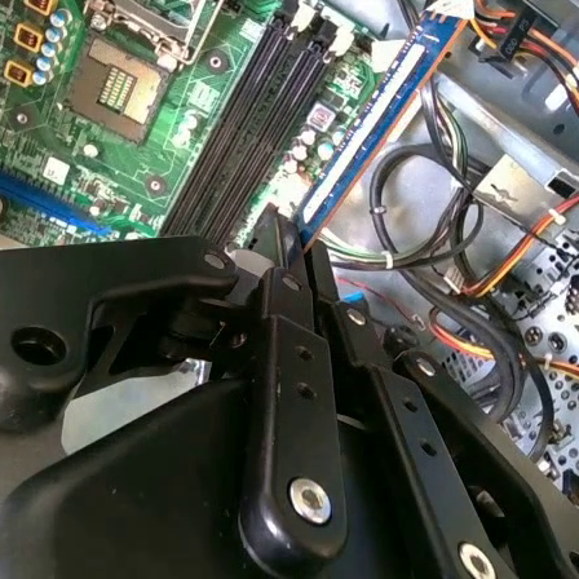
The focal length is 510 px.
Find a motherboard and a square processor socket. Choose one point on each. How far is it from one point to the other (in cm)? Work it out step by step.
Motherboard: pixel (48, 101), depth ≈ 26.1 cm
Square processor socket: pixel (118, 88), depth ≈ 25.7 cm
Difference in the image plane ≈ 3.8 cm
Depth difference = 26.1 - 25.7 = 0.4 cm
Straight-line distance = √(difference in the image plane² + depth difference²) = √(3.8² + 0.4²) = 3.8 cm
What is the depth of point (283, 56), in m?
0.244
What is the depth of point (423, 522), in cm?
6.7
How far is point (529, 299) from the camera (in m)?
0.312
